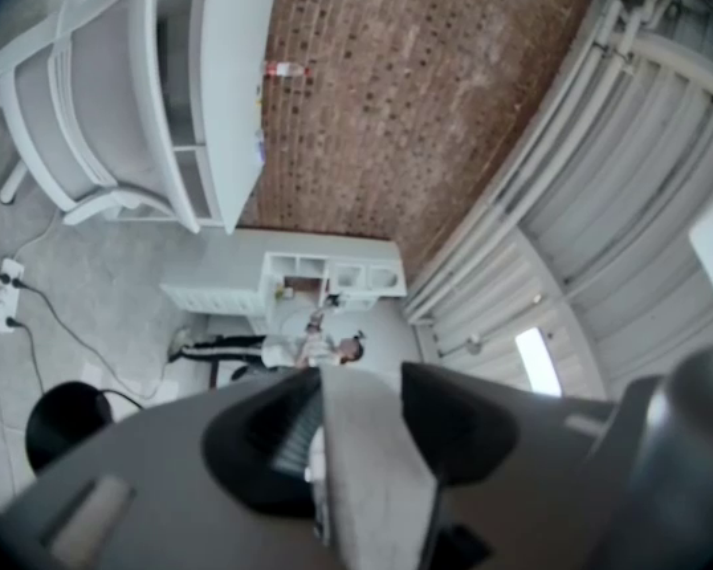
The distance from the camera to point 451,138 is 106.9 cm.
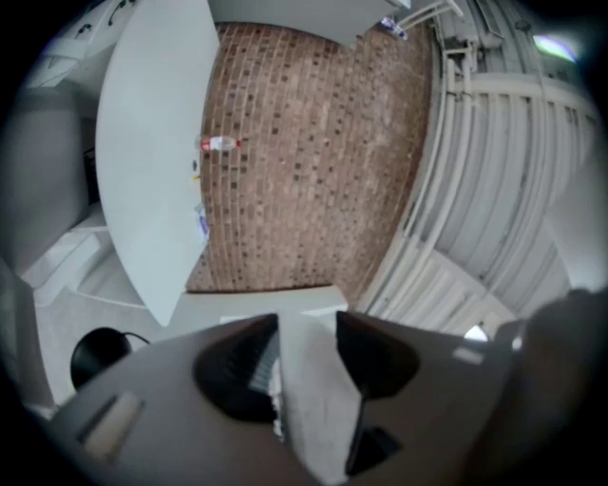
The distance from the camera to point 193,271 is 102.5 cm.
